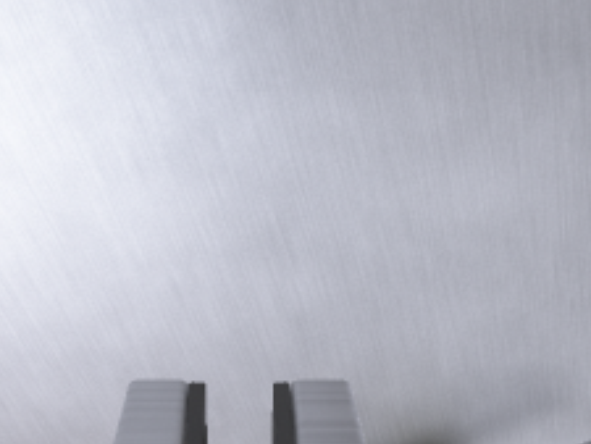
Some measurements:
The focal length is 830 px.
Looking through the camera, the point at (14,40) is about 16 cm away.
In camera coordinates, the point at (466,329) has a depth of 21 cm.
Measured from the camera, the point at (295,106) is 17 cm away.
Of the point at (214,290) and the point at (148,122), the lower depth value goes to the point at (148,122).
